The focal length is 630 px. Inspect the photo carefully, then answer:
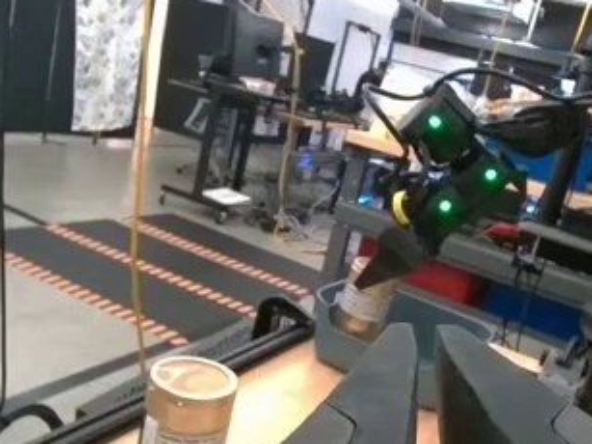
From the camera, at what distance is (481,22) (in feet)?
16.946

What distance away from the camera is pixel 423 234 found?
0.672 meters

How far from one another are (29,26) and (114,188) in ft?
6.052

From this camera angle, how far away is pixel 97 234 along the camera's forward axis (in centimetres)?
365.9

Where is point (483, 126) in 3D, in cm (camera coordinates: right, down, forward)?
(19.3, -9.8, 63.1)

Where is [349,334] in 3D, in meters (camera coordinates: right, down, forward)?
(0.064, 0.131, 0.714)

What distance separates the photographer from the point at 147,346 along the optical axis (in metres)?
2.477

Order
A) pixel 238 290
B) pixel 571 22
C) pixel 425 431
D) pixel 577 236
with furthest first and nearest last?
pixel 571 22 > pixel 238 290 > pixel 577 236 > pixel 425 431

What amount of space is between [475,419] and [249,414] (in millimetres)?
552

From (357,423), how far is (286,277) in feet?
11.463

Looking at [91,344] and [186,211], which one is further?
[186,211]

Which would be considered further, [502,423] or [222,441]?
[222,441]

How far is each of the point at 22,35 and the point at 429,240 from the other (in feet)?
18.460

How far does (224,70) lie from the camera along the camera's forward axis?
14.256 feet

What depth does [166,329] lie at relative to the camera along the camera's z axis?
266.3cm

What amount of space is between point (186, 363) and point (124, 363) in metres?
2.002

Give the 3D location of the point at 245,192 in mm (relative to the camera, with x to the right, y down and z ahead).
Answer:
(-368, -222, 4881)

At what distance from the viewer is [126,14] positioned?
244.08 inches

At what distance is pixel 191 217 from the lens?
4.355 meters

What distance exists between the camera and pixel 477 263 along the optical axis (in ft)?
7.319

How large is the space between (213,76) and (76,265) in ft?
5.729

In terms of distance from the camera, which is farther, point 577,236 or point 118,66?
point 118,66

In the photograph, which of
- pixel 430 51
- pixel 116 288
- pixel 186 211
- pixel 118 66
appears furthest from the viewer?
pixel 118 66
